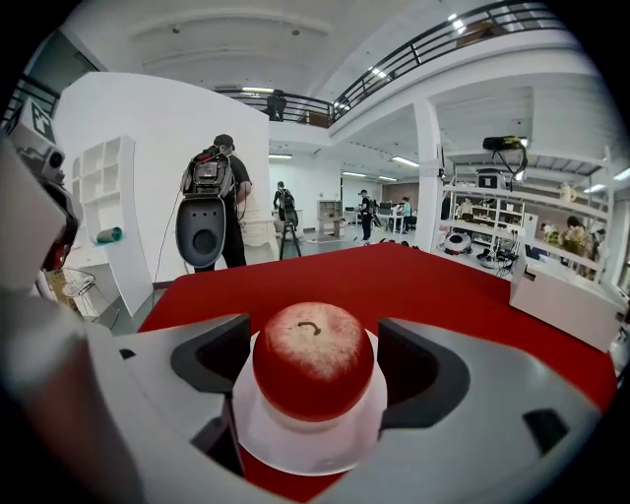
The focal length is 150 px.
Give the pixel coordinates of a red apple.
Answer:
(313, 359)

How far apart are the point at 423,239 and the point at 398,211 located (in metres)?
4.269

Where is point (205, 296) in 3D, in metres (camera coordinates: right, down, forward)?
(-0.198, 0.089, 0.230)

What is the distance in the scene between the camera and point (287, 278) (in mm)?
304

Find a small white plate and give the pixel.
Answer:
[305,437]

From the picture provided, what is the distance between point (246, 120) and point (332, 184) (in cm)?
377.9

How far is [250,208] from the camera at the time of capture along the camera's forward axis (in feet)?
5.268

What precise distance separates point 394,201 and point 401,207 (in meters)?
0.430

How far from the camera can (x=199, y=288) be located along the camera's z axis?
0.251m

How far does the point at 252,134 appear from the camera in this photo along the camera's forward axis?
4.723ft

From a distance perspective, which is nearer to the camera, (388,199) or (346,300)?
(346,300)

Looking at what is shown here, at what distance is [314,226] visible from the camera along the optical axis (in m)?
4.969

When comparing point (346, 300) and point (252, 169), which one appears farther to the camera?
point (252, 169)

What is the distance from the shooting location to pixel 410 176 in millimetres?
5275

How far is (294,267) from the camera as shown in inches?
13.92

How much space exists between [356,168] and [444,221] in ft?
14.179

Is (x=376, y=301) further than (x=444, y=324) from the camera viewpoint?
Yes

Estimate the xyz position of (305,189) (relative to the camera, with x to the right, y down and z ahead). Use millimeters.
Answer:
(-262, -1868, 4562)

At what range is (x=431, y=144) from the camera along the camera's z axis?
1.331 metres
